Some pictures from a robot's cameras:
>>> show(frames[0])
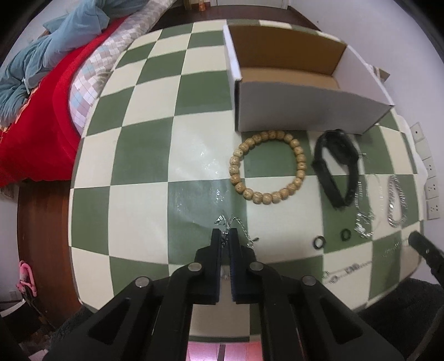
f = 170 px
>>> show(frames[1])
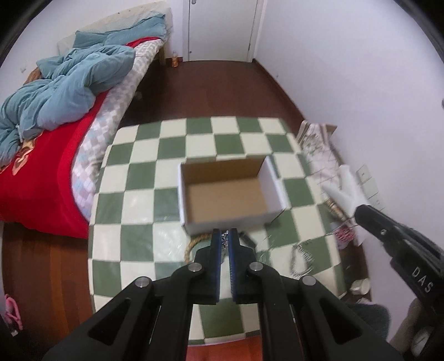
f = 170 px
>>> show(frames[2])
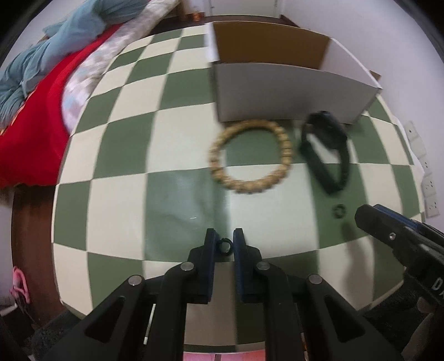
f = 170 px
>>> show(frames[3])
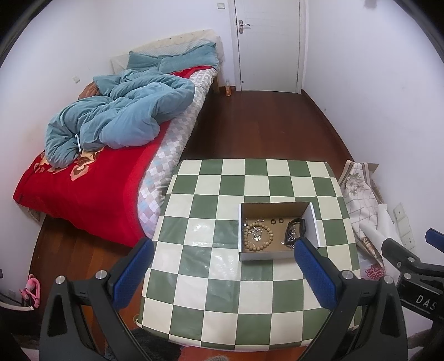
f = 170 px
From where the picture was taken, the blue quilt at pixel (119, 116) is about 55.8 cm away.
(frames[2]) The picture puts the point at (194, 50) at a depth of 21.9 cm.
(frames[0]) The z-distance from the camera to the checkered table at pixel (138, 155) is 17.2 cm.
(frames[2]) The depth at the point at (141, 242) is 13.1 cm.
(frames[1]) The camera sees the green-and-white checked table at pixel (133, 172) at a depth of 37.6 cm.
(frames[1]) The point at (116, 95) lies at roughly 54.0 cm from the camera.
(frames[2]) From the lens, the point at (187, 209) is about 14.0 cm away.
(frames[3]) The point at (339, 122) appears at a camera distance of 119.8 cm.
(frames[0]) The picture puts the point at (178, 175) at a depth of 16.4 cm.
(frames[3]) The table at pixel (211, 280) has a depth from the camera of 35.6 cm.
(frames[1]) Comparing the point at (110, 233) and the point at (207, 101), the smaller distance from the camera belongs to the point at (110, 233).
